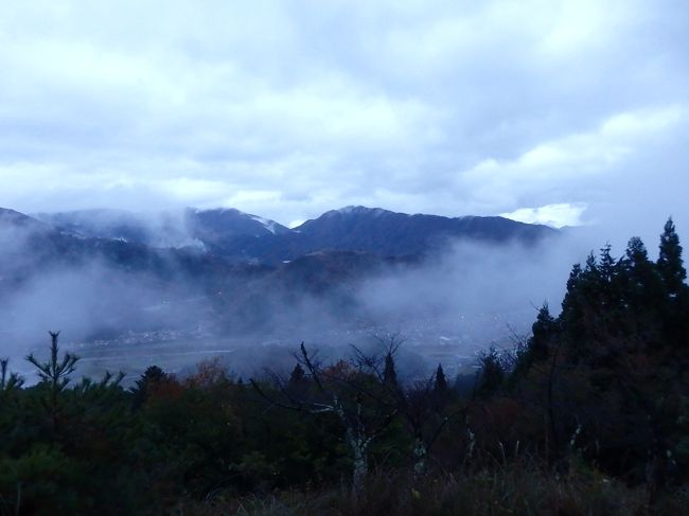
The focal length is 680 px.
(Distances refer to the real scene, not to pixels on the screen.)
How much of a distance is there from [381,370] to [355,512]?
867 cm

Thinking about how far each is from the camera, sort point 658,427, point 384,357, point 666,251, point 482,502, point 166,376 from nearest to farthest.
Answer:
point 482,502 → point 658,427 → point 384,357 → point 666,251 → point 166,376

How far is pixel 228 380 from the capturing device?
75.8ft

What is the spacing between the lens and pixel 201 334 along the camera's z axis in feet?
173

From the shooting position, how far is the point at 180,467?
5.79 meters

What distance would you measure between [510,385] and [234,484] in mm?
11550

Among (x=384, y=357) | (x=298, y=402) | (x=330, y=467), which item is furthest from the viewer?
(x=330, y=467)

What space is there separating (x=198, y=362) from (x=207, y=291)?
15451mm

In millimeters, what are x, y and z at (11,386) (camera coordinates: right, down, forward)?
(-2421, 932, 4941)

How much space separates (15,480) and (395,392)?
22.5 feet

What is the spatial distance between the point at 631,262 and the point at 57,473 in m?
22.7

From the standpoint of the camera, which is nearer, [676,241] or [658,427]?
[658,427]

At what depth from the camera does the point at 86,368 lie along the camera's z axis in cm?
2716

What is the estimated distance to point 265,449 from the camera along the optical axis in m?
16.4

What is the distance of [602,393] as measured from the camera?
51.0ft

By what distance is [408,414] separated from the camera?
8.91 meters

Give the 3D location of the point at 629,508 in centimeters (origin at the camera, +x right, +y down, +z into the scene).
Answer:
(184, 161, 439)

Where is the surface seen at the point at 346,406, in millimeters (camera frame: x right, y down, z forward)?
(25, 2355, 10797)

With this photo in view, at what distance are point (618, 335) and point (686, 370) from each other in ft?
22.9

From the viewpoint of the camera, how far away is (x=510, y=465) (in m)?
5.41

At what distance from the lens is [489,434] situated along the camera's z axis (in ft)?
42.5

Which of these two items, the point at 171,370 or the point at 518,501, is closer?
the point at 518,501

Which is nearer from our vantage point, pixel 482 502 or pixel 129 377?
pixel 482 502
